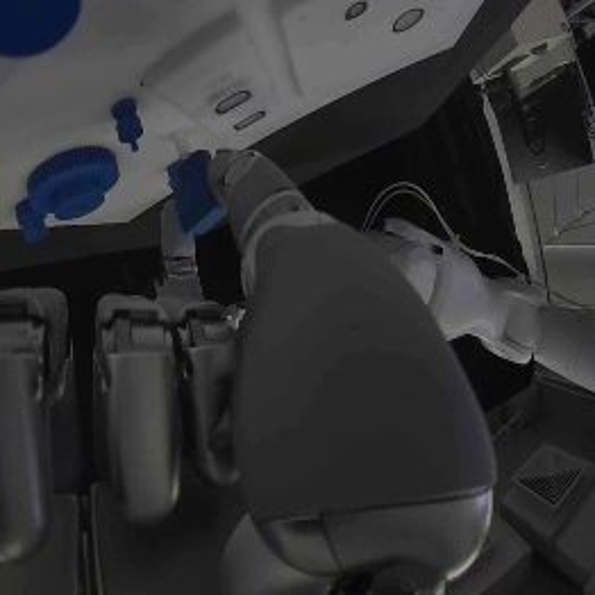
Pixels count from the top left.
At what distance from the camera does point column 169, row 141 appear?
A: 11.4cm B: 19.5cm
B
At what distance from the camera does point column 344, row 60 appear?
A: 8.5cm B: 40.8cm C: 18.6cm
C
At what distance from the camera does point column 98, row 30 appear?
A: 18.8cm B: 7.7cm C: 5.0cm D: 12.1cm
B
